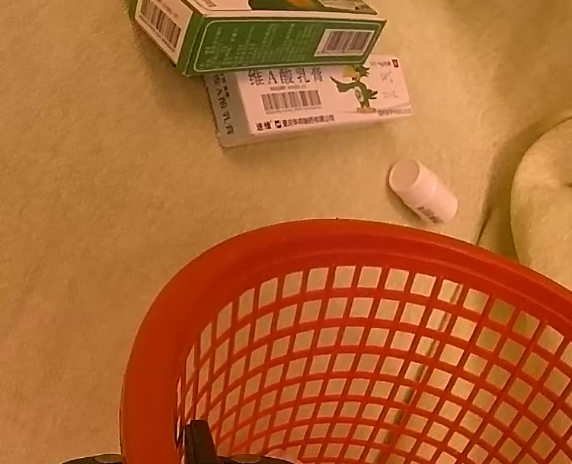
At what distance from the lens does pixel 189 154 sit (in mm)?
315

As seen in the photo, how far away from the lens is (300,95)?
1.183 feet

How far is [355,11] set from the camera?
0.347m

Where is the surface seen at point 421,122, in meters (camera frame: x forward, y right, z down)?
(0.480, 0.121, -0.097)

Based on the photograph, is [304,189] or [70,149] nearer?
[70,149]

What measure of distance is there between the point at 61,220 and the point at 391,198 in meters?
0.269

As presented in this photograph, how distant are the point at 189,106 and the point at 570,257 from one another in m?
0.309

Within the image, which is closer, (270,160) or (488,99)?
(270,160)

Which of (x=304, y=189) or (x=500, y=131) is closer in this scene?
(x=304, y=189)

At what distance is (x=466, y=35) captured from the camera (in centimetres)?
50.1

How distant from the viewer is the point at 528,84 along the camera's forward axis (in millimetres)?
496

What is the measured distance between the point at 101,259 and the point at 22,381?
7.4 cm

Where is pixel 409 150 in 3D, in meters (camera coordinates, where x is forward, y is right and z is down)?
(0.466, 0.105, -0.070)

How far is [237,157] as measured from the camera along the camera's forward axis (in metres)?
0.337

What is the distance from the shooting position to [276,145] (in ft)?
1.182

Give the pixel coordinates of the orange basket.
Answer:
(479, 319)

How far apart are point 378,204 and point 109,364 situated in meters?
0.245

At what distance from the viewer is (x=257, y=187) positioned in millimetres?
346
